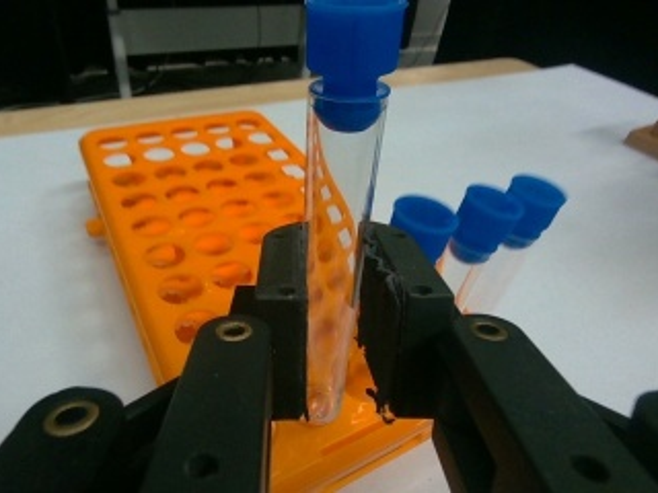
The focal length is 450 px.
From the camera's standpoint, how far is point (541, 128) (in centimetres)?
49.2

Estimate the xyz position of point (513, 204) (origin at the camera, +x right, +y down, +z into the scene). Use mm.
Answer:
(51, -12, 128)

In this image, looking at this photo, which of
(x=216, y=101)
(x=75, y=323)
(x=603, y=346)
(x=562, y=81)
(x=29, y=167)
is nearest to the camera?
(x=75, y=323)

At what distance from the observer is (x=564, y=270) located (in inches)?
12.14

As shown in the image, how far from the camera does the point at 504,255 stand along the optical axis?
148mm

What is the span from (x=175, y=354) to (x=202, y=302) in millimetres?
26

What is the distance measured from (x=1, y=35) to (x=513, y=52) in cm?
161.9

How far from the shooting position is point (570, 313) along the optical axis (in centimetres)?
27.7

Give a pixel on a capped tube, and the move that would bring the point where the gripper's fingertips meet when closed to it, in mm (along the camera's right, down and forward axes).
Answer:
(346, 206), offset (3, -14, -41)

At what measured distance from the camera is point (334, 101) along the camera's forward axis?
0.060 metres

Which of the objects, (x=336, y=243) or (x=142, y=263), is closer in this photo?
(x=336, y=243)

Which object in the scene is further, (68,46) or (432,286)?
(68,46)

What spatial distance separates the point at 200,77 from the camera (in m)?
2.047

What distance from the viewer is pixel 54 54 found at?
1.363m

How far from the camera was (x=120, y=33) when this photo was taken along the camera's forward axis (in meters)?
1.453

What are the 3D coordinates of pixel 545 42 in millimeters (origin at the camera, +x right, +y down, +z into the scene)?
(584, -554, 1255)

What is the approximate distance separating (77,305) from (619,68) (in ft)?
4.240

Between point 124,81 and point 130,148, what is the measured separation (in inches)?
59.89
